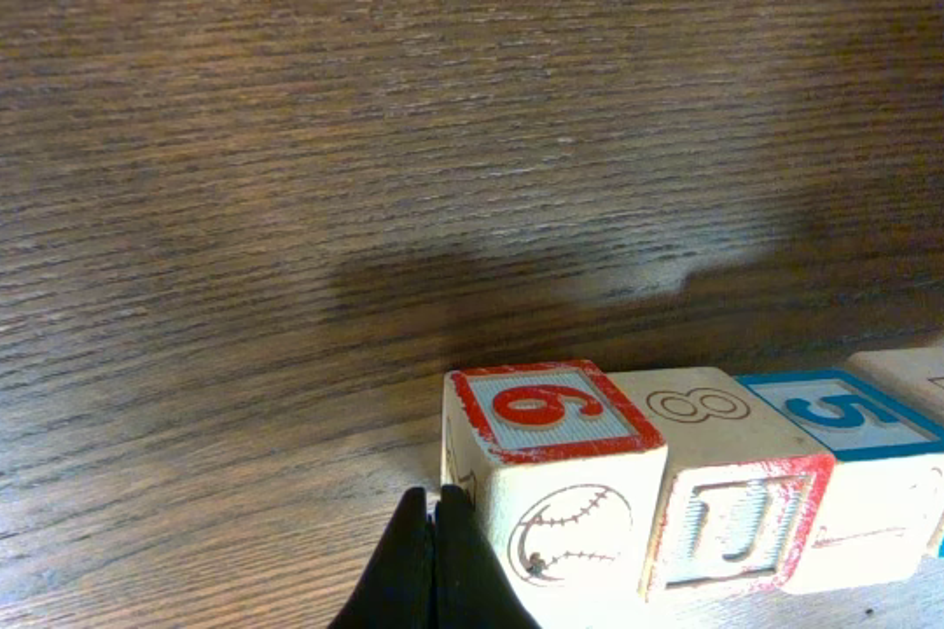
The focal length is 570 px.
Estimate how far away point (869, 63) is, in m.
0.108
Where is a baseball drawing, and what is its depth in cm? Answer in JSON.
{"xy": [569, 539], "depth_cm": 8.5}
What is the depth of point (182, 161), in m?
0.079
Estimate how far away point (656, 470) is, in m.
0.084
